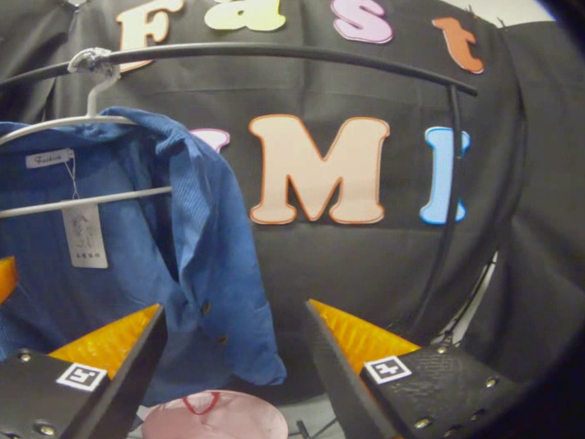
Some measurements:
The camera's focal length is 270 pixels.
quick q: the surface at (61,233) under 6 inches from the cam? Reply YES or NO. NO
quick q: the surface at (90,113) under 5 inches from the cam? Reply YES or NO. NO
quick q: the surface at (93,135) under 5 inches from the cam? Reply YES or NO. NO
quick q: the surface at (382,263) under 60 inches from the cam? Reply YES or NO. YES
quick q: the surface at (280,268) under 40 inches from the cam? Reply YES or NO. YES
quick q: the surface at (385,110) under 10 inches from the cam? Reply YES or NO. NO
